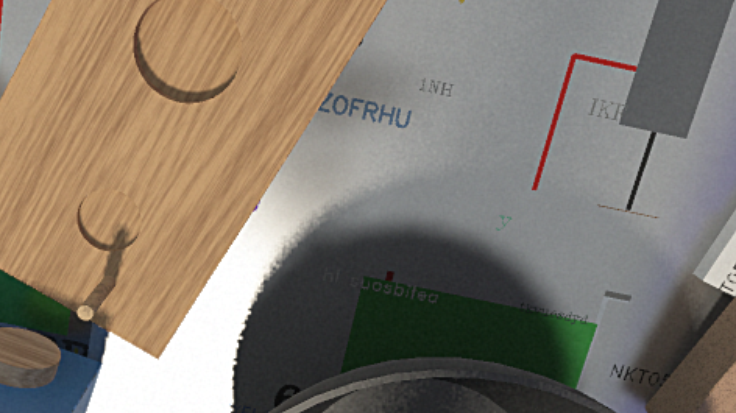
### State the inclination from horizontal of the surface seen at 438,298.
0°

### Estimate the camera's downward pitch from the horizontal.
76°

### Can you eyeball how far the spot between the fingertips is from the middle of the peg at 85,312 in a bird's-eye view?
0.099 m

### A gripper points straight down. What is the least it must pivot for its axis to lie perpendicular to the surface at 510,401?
57°

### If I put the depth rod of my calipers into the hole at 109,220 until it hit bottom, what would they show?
0.003 m

